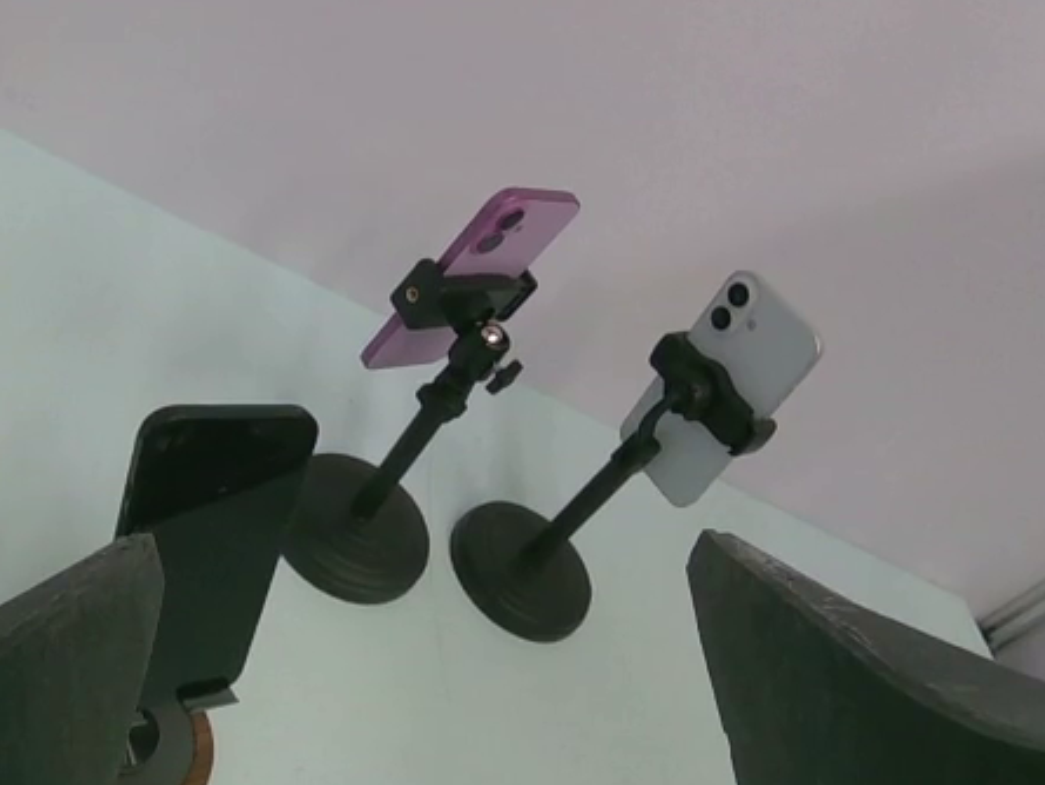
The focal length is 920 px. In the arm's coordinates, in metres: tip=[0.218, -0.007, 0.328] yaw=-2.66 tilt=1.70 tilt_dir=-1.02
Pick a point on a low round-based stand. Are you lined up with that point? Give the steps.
Low round-based stand: at (156, 779)
Where the gripper would land if lowered straight down: below the picture
Offset right in the picture: about 0.030 m
Offset up in the picture: about 0.109 m
Picture right, in the arm's axes = (cos(yaw), sin(yaw)) = (cos(-2.66), sin(-2.66)) = (-0.886, -0.463)
Picture up, in the arm's axes = (-sin(yaw), cos(yaw)) = (0.463, -0.886)
Move = offset right * picture right + offset up * picture up = 0.030 * (-0.886, -0.463) + 0.109 * (0.463, -0.886) = (0.024, -0.110) m
Goal = tip + move = (0.218, -0.007) + (0.024, -0.110) = (0.242, -0.117) m
Distance to move = sqrt(0.024^2 + (-0.110)^2) = 0.113 m
Lined up (within 0.02 m)? 0.113 >= 0.02, so no
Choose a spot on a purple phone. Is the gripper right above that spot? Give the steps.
Purple phone: at (473, 245)
Where the gripper would land if lowered straight down: below the picture
Offset right in the picture: about 0.088 m
Offset up in the picture: about 0.322 m
Picture right, in the arm's axes = (cos(yaw), sin(yaw)) = (cos(-2.66), sin(-2.66)) = (-0.886, -0.463)
Picture up, in the arm's axes = (-sin(yaw), cos(yaw)) = (0.463, -0.886)
Move = offset right * picture right + offset up * picture up = 0.088 * (-0.886, -0.463) + 0.322 * (0.463, -0.886) = (0.071, -0.326) m
Goal = tip + move = (0.218, -0.007) + (0.071, -0.326) = (0.289, -0.333) m
Distance to move = sqrt(0.071^2 + (-0.326)^2) = 0.334 m
Lined up (within 0.02 m)? 0.334 >= 0.02, so no
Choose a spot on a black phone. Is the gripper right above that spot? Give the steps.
Black phone: at (214, 515)
Where the gripper would land if lowered straight down: below the picture
Offset right in the picture: about 0.000 m
Offset up in the picture: about 0.141 m
Picture right, in the arm's axes = (cos(yaw), sin(yaw)) = (cos(-2.66), sin(-2.66)) = (-0.886, -0.463)
Picture up, in the arm's axes = (-sin(yaw), cos(yaw)) = (0.463, -0.886)
Move = offset right * picture right + offset up * picture up = 0.000 * (-0.886, -0.463) + 0.141 * (0.463, -0.886) = (0.065, -0.125) m
Goal = tip + move = (0.218, -0.007) + (0.065, -0.125) = (0.283, -0.132) m
Distance to move = sqrt(0.065^2 + (-0.125)^2) = 0.141 m
Lined up (within 0.02 m)? 0.141 >= 0.02, so no
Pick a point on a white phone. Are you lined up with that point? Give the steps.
White phone: at (764, 346)
Where the gripper would land if lowered straight down: below the picture
Offset right in the picture: about 0.267 m
Offset up in the picture: about 0.319 m
Picture right, in the arm's axes = (cos(yaw), sin(yaw)) = (cos(-2.66), sin(-2.66)) = (-0.886, -0.463)
Picture up, in the arm's axes = (-sin(yaw), cos(yaw)) = (0.463, -0.886)
Move = offset right * picture right + offset up * picture up = 0.267 * (-0.886, -0.463) + 0.319 * (0.463, -0.886) = (-0.089, -0.406) m
Goal = tip + move = (0.218, -0.007) + (-0.089, -0.406) = (0.129, -0.413) m
Distance to move = sqrt((-0.089)^2 + (-0.406)^2) = 0.416 m
Lined up (within 0.02 m)? 0.416 >= 0.02, so no
